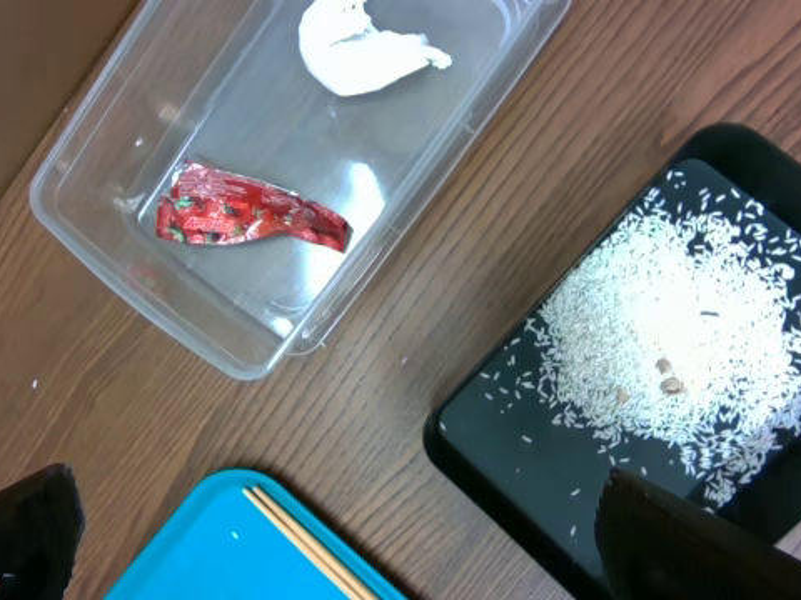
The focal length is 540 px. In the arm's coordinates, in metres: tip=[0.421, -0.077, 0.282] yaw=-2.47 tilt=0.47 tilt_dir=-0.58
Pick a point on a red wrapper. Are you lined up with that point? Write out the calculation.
Red wrapper: at (224, 209)
Spot straight below the gripper: (403, 354)
Offset right in the picture: about -0.123 m
Offset up in the picture: about 0.101 m
Picture right, in the arm's axes = (cos(yaw), sin(yaw)) = (cos(-2.47), sin(-2.47)) = (-0.783, -0.622)
Picture up, in the arm's axes = (-sin(yaw), cos(yaw)) = (0.622, -0.783)
Move = offset right * picture right + offset up * picture up = -0.123 * (-0.783, -0.622) + 0.101 * (0.622, -0.783) = (0.159, -0.003) m
Goal = tip + move = (0.421, -0.077) + (0.159, -0.003) = (0.580, -0.080) m
Length of the move = sqrt(0.159^2 + (-0.003)^2) = 0.159 m
Lined up (within 0.02 m)? 0.159 >= 0.02, so no
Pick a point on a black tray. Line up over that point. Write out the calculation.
Black tray: at (476, 449)
Spot straight below the gripper: (403, 354)
Offset right in the picture: about 0.049 m
Offset up in the picture: about -0.063 m
Picture right, in the arm's axes = (cos(yaw), sin(yaw)) = (cos(-2.47), sin(-2.47)) = (-0.783, -0.622)
Picture up, in the arm's axes = (-sin(yaw), cos(yaw)) = (0.622, -0.783)
Move = offset right * picture right + offset up * picture up = 0.049 * (-0.783, -0.622) + (-0.063) * (0.622, -0.783) = (-0.078, 0.019) m
Goal = tip + move = (0.421, -0.077) + (-0.078, 0.019) = (0.343, -0.058) m
Length of the move = sqrt((-0.078)^2 + 0.019^2) = 0.080 m
Lined up to begin with (within 0.02 m)? 0.080 >= 0.02, so no
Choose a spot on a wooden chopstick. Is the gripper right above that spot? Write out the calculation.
Wooden chopstick: at (327, 560)
Spot straight below the gripper: (403, 354)
Offset right in the picture: about -0.052 m
Offset up in the picture: about -0.146 m
Picture right, in the arm's axes = (cos(yaw), sin(yaw)) = (cos(-2.47), sin(-2.47)) = (-0.783, -0.622)
Picture up, in the arm's axes = (-sin(yaw), cos(yaw)) = (0.622, -0.783)
Move = offset right * picture right + offset up * picture up = -0.052 * (-0.783, -0.622) + (-0.146) * (0.622, -0.783) = (-0.050, 0.147) m
Goal = tip + move = (0.421, -0.077) + (-0.050, 0.147) = (0.371, 0.070) m
Length of the move = sqrt((-0.050)^2 + 0.147^2) = 0.155 m
Lined up (within 0.02 m)? 0.155 >= 0.02, so no
